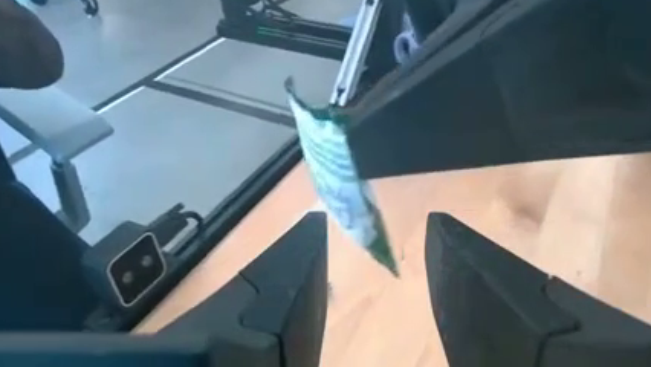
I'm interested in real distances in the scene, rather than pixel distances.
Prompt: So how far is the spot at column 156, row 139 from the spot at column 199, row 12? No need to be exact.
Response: 1.39m

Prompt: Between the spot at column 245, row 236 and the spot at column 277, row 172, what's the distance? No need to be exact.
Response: 0.09m

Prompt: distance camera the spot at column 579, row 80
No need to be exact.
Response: 0.10m

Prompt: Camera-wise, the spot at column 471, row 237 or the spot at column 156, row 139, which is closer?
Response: The spot at column 471, row 237

